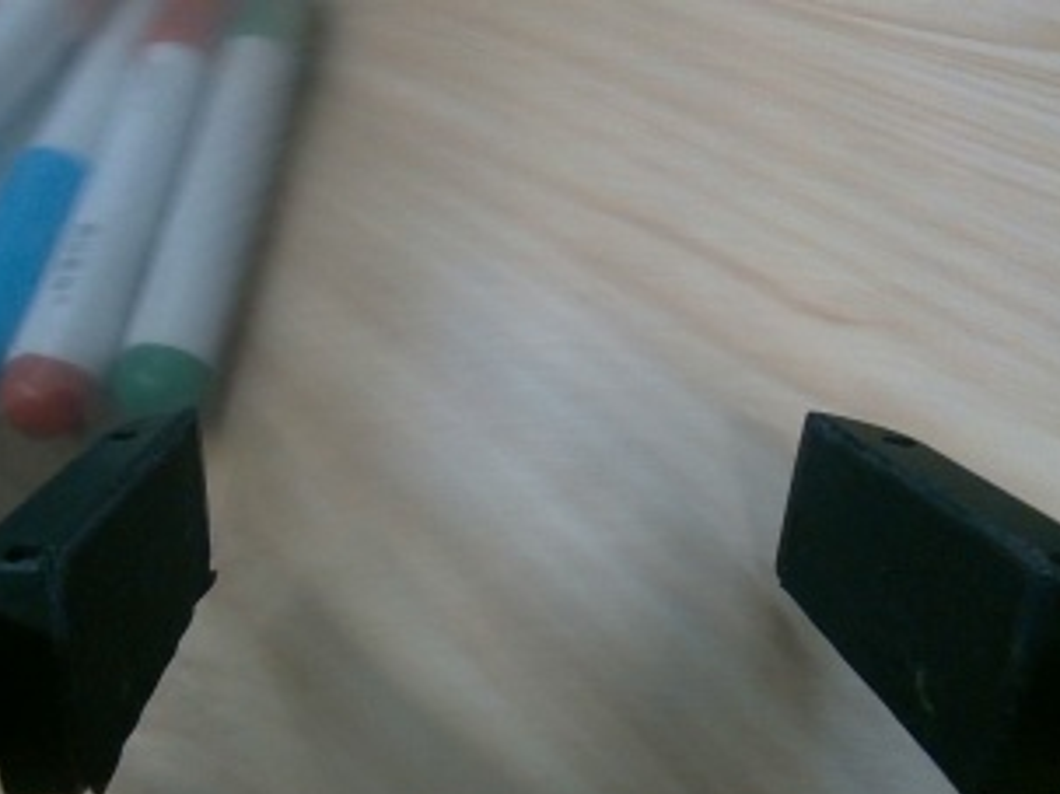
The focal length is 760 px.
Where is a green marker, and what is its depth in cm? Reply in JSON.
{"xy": [201, 260], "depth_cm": 14.7}
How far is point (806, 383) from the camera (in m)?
0.124
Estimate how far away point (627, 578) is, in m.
0.111
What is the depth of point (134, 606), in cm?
7.4
